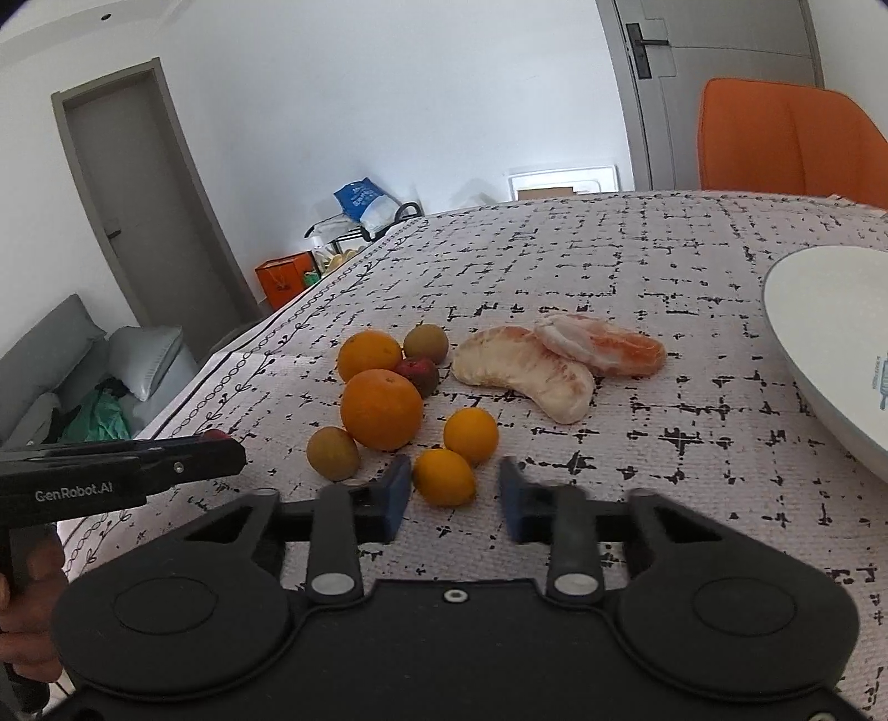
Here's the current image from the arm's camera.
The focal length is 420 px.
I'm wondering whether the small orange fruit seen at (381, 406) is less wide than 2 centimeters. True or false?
False

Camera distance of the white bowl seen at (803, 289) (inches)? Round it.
It's about 7 inches away.

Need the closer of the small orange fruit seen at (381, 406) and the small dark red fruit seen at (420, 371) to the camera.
The small orange fruit, I think.

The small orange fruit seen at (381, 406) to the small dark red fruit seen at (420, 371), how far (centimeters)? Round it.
It's about 4 centimeters.

